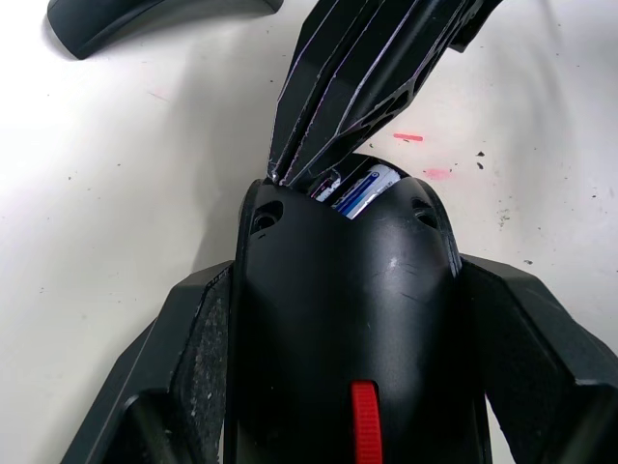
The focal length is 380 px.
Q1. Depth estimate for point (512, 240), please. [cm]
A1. About 13.5 centimeters from the camera.

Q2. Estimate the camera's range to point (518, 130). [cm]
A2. Maybe 16.4 centimeters.

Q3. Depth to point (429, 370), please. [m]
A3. About 0.079 meters from the camera.

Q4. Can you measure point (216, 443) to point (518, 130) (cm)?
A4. Approximately 16.5 centimeters.

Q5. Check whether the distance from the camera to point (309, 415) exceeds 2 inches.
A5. Yes

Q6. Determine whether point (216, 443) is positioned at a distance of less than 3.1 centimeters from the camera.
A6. No

